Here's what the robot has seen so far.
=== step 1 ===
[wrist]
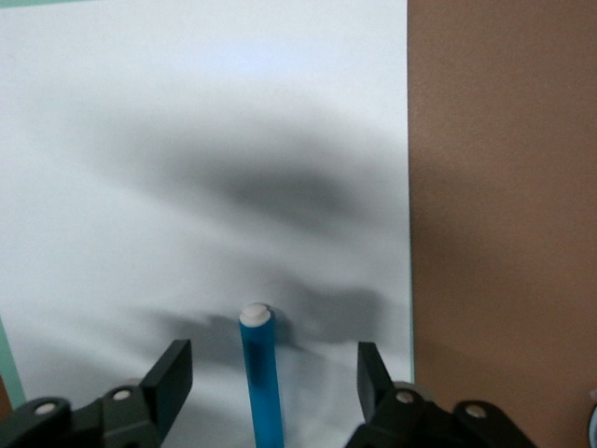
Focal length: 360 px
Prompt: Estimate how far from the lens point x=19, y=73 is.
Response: Roughly 6.1 in

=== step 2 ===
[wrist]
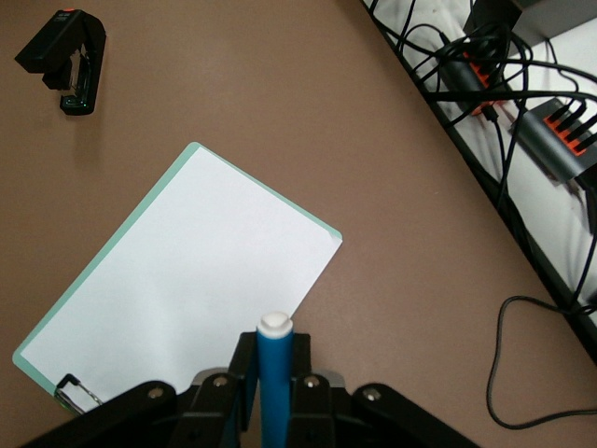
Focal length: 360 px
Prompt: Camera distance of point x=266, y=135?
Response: Roughly 17.7 in

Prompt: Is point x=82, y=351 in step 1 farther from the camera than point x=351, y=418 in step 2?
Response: Yep

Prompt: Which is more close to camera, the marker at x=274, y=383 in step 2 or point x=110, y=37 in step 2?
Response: The marker at x=274, y=383 in step 2

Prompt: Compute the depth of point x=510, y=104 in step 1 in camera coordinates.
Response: Roughly 6.3 in

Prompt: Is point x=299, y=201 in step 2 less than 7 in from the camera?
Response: Nope

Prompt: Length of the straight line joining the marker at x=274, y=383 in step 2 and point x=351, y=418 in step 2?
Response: Roughly 1.9 in

